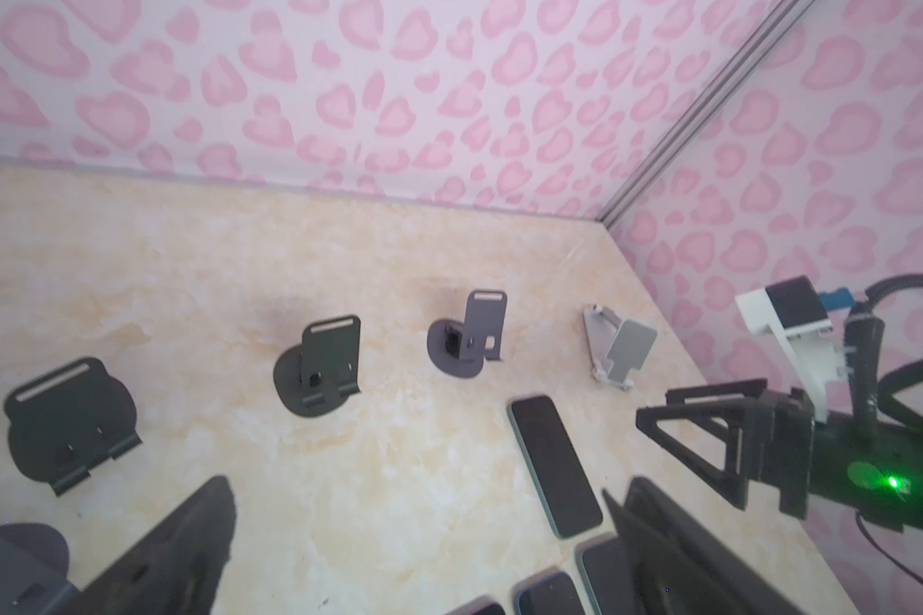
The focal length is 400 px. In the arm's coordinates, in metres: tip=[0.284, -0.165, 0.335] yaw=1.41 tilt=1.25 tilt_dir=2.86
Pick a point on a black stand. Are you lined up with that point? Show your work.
Black stand: pixel (317, 368)
Going straight down, the gripper lands: below the picture
Gap right in the picture ≈ -0.005 m
Gap up in the picture ≈ 0.177 m
Picture right, in the arm's axes = (cos(yaw), sin(yaw)) = (cos(1.41), sin(1.41)) = (0.160, 0.987)
Picture up, in the arm's axes = (-sin(yaw), cos(yaw)) = (-0.987, 0.160)
Move = gap right × picture right + gap up × picture up = -0.005 × (0.160, 0.987) + 0.177 × (-0.987, 0.160) = (-0.175, 0.023) m
Goal = tip + move = (0.284, -0.165) + (-0.175, 0.023) = (0.109, -0.142) m
Distance to move = √((-0.175)² + 0.023²) = 0.177 m
Lined up (within 0.02 m)? 0.177 ≥ 0.02, so no
